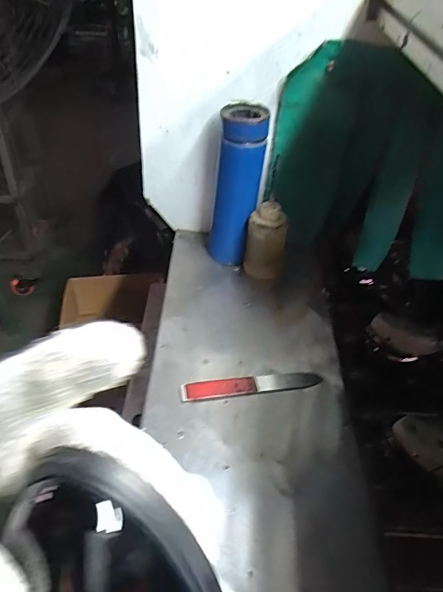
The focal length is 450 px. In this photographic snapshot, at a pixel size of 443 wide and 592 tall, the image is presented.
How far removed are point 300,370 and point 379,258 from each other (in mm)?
234

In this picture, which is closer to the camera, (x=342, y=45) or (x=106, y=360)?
(x=106, y=360)

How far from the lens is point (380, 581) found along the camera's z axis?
38.1cm

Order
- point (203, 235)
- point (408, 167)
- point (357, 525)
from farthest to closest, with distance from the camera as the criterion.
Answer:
point (203, 235) > point (408, 167) > point (357, 525)

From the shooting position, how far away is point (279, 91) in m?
0.596

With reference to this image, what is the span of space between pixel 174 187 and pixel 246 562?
0.520 metres

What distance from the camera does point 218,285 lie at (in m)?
0.662

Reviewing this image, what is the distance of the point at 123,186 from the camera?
144.6 centimetres

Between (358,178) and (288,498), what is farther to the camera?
(358,178)

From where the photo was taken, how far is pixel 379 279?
65.8cm

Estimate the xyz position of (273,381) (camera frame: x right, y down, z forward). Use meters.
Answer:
(0.062, 0.101, 0.528)

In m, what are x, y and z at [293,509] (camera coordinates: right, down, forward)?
(0.068, 0.203, 0.424)

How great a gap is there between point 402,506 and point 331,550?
109mm

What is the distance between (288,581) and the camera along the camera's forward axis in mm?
381

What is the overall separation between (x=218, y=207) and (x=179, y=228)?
4.23 inches

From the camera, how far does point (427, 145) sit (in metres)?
0.599

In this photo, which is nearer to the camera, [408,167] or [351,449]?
[351,449]

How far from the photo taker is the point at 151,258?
4.826 feet

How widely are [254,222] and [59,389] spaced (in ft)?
1.617

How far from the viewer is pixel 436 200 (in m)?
0.613

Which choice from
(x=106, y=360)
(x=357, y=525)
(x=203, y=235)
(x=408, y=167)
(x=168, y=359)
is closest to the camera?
(x=106, y=360)

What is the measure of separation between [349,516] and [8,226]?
1479 mm

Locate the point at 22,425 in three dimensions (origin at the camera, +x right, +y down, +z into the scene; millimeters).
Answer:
(-71, 46, 159)
